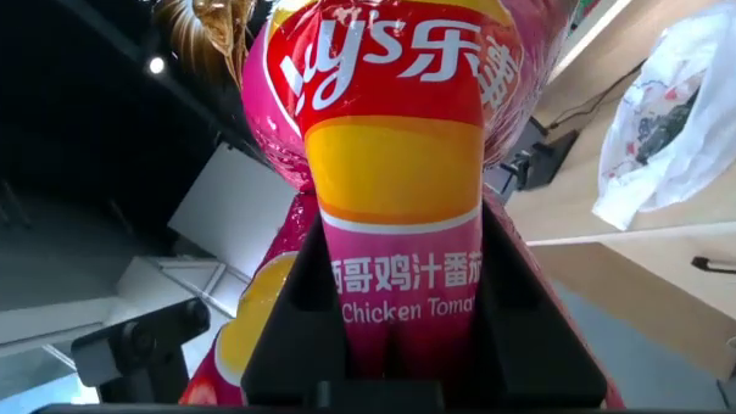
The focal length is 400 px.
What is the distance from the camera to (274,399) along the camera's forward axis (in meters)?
0.064

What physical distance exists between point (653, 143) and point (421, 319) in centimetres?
70.6

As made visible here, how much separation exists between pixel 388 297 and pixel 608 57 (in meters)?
1.226

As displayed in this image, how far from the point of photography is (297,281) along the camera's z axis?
8.4 centimetres

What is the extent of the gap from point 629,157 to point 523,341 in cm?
77.6

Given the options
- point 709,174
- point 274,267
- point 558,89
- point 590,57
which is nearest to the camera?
point 274,267

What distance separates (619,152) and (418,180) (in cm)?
78.9

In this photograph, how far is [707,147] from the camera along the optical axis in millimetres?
487

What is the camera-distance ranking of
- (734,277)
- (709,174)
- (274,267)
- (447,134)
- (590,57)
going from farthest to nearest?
(590,57)
(734,277)
(709,174)
(274,267)
(447,134)

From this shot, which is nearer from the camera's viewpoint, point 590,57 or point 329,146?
point 329,146

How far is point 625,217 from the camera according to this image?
0.587 meters

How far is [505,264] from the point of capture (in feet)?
0.278

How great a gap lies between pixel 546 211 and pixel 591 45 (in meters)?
0.448

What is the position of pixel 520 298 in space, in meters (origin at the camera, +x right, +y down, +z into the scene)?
(0.031, 0.018, 0.079)

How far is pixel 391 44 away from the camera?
0.219 feet

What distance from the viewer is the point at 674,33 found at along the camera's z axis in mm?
622

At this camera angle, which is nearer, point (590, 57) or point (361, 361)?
point (361, 361)

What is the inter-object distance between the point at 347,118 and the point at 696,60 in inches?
31.35

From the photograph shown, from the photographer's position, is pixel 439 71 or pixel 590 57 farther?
pixel 590 57

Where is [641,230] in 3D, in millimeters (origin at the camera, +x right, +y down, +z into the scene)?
(427, 37, 614)

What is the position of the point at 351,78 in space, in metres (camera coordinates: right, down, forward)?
(-0.003, -0.022, 0.068)

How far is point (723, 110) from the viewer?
476mm

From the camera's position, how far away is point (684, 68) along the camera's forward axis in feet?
2.144
